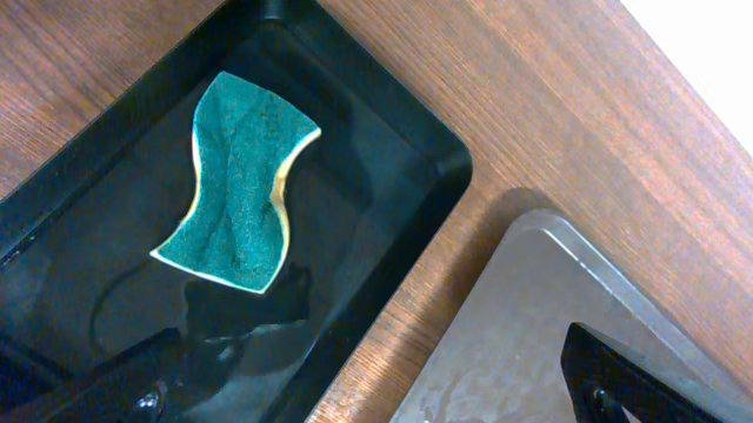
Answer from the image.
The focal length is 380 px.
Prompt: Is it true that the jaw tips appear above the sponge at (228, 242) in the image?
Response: no

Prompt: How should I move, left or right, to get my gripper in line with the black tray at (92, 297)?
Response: left

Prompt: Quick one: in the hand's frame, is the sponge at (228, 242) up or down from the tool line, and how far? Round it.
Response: down: 4 cm

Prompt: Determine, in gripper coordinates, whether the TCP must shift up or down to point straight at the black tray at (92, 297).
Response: down

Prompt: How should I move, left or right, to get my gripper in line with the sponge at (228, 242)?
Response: left

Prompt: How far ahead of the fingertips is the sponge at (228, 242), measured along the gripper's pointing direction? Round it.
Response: approx. 12 cm

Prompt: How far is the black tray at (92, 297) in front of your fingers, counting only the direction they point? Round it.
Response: approx. 10 cm

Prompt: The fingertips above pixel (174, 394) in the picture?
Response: yes

